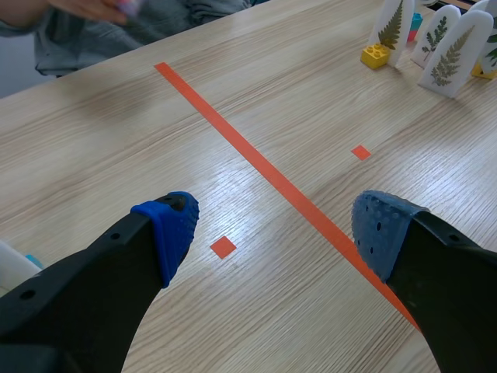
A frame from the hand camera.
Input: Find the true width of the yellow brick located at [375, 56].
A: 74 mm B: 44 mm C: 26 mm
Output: B
